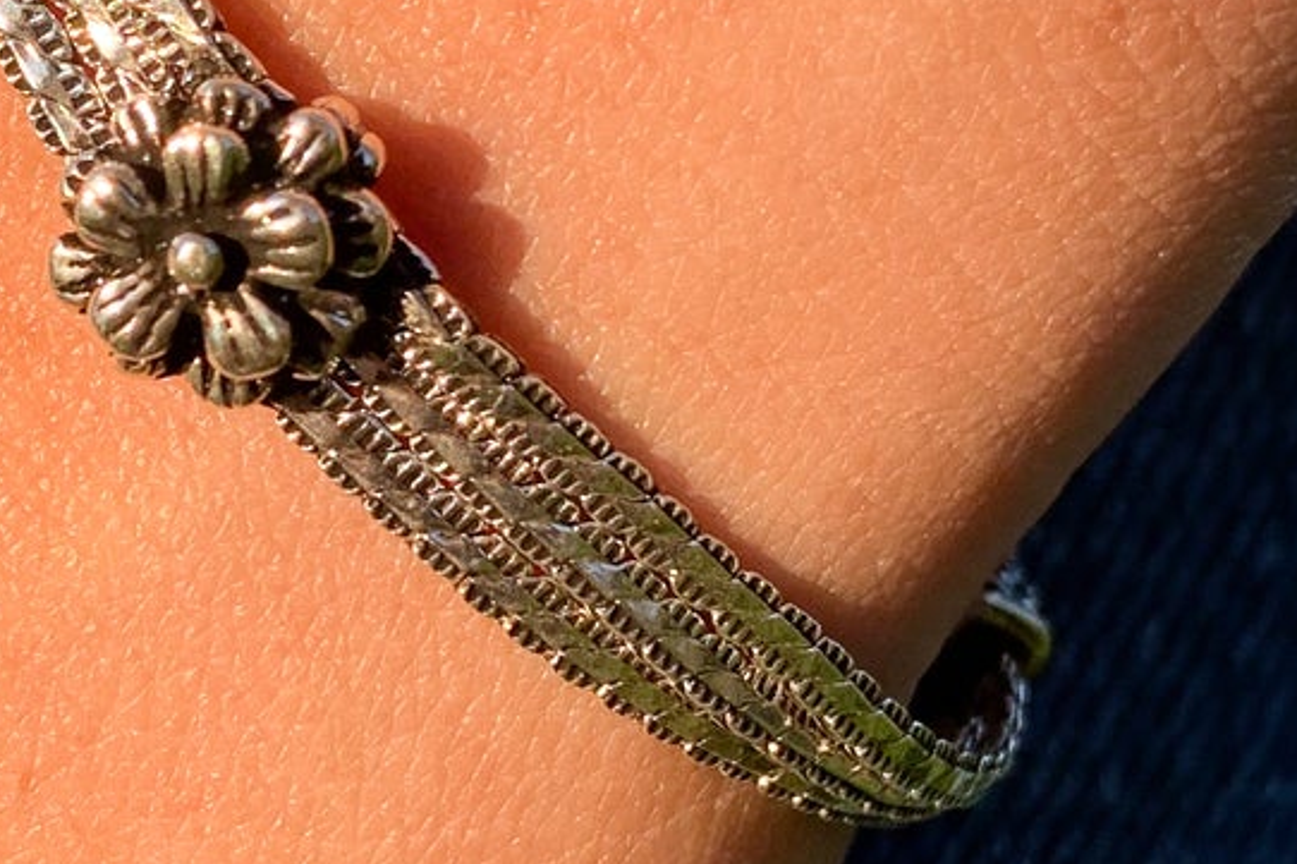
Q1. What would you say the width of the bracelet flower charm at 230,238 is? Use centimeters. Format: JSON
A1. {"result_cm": 1.0}

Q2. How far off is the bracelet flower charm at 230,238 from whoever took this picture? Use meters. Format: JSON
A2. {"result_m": 0.159}

